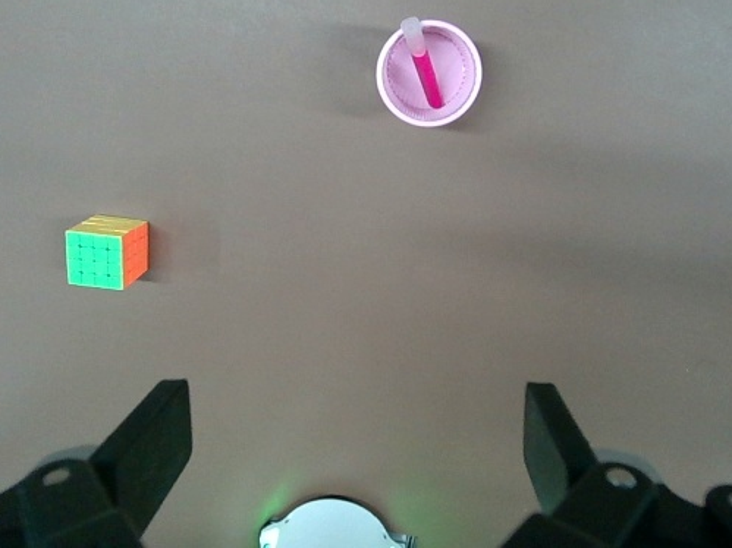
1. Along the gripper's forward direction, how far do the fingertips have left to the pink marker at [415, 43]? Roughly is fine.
33 cm.
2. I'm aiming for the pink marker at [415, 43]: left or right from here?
Right.
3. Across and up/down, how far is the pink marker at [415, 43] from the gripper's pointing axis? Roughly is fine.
3 cm right, then 17 cm up.
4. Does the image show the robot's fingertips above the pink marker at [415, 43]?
No.
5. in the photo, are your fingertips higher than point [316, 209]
No.
